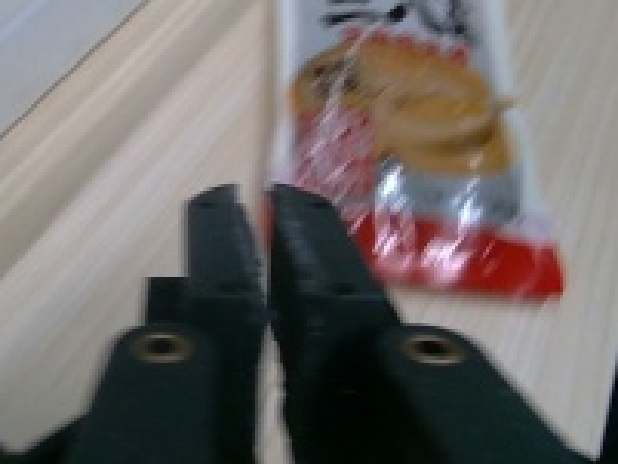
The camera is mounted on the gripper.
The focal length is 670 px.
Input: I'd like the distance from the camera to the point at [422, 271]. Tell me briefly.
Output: Approximately 20.3 centimeters.
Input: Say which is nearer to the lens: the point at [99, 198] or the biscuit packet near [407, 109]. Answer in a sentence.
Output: The point at [99, 198] is nearer the lens.
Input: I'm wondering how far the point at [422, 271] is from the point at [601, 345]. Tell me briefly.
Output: Somewhere around 5.9 centimeters.
